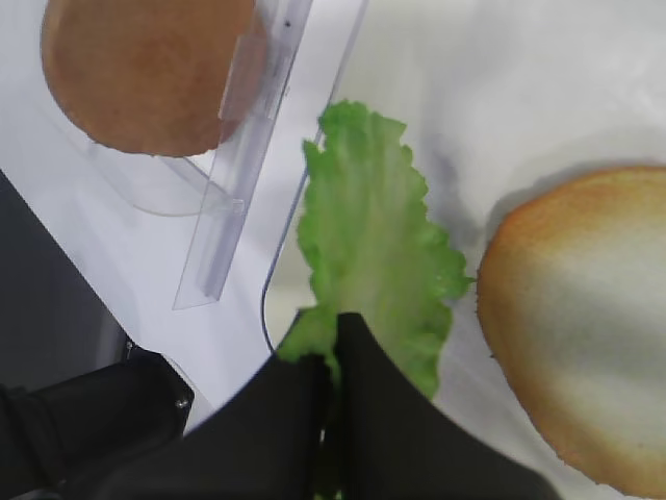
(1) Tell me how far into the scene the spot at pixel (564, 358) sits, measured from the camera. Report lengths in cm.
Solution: Approximately 15.8 cm.
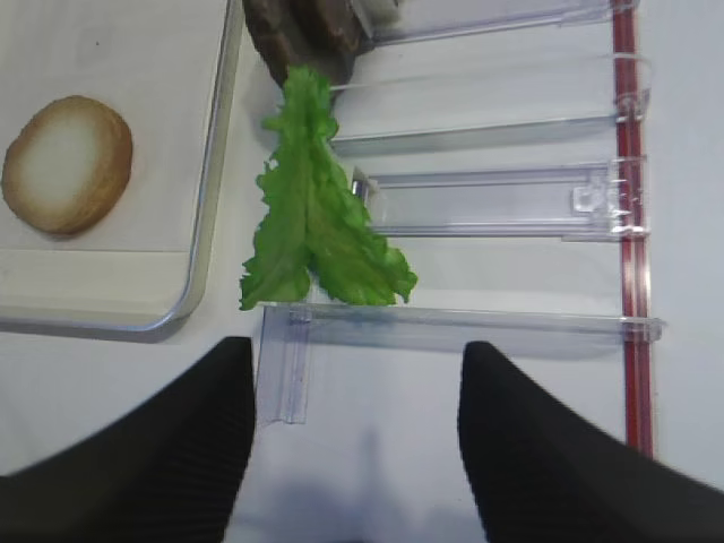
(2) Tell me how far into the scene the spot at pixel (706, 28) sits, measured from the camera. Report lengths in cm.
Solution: Approximately 26.6 cm.
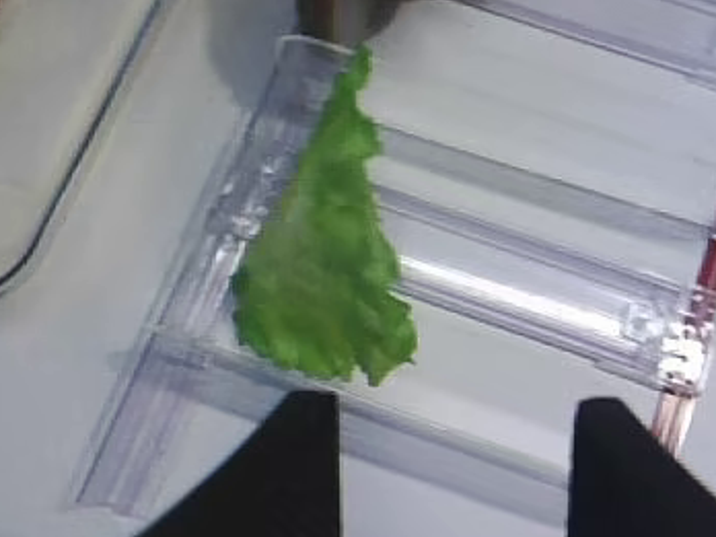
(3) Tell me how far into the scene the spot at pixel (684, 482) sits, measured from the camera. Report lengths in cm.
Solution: Approximately 9.4 cm.
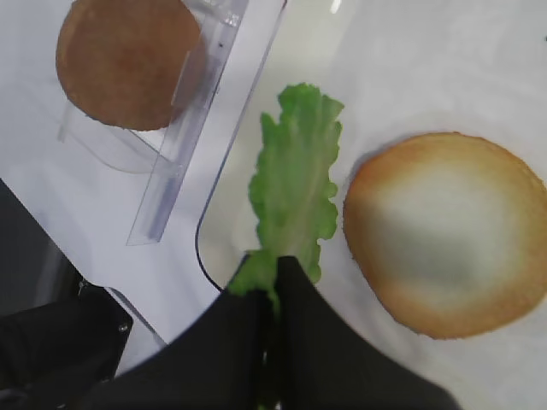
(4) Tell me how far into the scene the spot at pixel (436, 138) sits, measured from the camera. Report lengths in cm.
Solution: Approximately 19.8 cm.
